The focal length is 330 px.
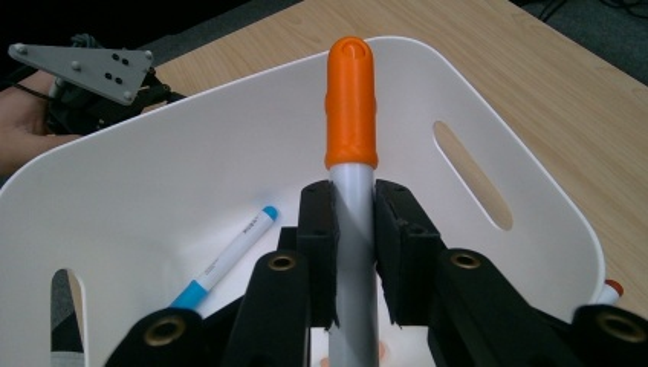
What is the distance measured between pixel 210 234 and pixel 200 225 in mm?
13

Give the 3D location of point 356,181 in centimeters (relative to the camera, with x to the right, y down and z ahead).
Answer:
(1.0, -0.1, 10.1)

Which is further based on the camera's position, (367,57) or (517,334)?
(367,57)

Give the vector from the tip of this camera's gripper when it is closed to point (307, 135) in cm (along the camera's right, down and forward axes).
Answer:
(-2.0, -4.6, 14.1)

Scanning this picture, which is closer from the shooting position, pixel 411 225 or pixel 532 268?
pixel 411 225

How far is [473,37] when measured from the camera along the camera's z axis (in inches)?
15.89

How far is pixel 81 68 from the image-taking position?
0.228 meters

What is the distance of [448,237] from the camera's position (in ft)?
0.810

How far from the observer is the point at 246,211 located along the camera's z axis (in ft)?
0.966

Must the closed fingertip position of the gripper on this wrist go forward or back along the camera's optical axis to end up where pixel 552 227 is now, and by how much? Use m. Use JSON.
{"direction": "forward", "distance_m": 0.036}

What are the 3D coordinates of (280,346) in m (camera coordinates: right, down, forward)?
(-0.006, 0.025, 0.051)

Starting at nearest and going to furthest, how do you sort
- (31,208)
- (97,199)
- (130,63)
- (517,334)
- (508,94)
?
(517,334) < (31,208) < (97,199) < (130,63) < (508,94)

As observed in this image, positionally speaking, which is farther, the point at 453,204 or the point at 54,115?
the point at 54,115

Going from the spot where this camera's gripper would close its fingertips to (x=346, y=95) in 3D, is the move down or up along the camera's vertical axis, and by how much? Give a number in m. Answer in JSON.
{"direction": "up", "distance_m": 0.037}

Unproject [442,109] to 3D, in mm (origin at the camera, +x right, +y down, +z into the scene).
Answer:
(71, -45, 197)

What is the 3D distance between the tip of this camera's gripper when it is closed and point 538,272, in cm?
12.0

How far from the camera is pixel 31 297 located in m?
0.182

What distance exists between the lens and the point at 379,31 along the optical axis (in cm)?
42.0

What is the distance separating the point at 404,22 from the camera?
42.5 cm

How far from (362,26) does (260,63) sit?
14.1cm

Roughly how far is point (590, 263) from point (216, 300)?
0.250m

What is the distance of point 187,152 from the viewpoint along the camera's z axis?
0.218m

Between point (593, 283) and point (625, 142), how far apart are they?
0.923ft

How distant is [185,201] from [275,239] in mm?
84

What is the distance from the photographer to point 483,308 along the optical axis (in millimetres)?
58

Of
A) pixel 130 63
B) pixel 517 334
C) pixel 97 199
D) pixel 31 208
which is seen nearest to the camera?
pixel 517 334
